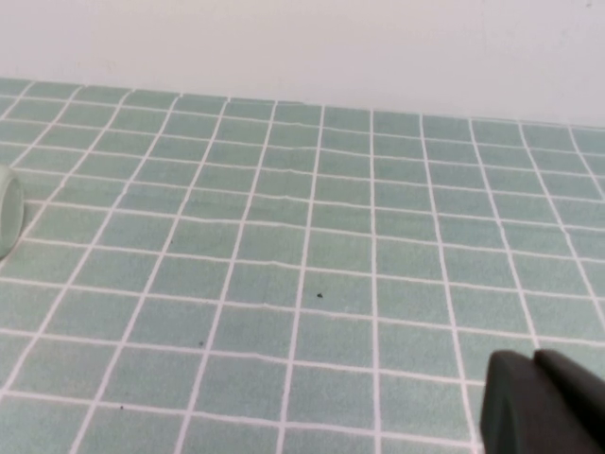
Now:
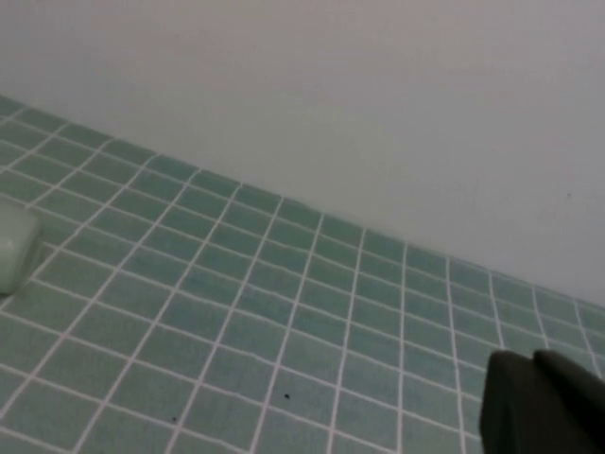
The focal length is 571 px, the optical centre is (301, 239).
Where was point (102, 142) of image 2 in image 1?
[72, 91]
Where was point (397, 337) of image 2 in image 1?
[429, 211]
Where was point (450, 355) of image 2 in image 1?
[491, 216]
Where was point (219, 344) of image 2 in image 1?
[236, 260]
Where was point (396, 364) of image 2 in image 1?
[433, 239]
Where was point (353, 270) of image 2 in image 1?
[367, 155]
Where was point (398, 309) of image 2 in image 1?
[425, 184]
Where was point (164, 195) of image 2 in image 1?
[149, 127]
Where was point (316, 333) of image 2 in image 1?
[339, 227]
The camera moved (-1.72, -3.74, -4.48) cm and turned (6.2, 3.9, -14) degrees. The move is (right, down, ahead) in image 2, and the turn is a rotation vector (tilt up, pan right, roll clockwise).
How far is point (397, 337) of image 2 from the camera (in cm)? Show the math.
In image 1: (429, 211)
Lens distortion: small
With the camera's turn undone = (429, 211) rotated by (-6.2, -3.9, 14) degrees = (385, 299)
Shift in y = 299 - 337 = -38 px
Pixels from centre = 299 - 239 = 60 px
Depth = (focal length · move down - pixels from centre · move ahead) / shift = (571 · (-3.74) - 60 · (-4.48)) / (-38) = (-2135.54 - (-268.8)) / (-38) = -1866.74 / (-38) = 49.1 cm
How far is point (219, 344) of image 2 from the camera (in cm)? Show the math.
In image 1: (236, 260)
Lens distortion: small
With the camera's turn undone = (236, 260) rotated by (-6.2, -3.9, 14) degrees = (185, 301)
Shift in y = 301 - 344 = -43 px
Pixels from centre = 301 - 239 = 62 px
Depth = (focal length · move down - pixels from centre · move ahead) / shift = (571 · (-3.74) - 62 · (-4.48)) / (-43) = (-2135.54 - (-277.76)) / (-43) = -1857.78 / (-43) = 43.2 cm
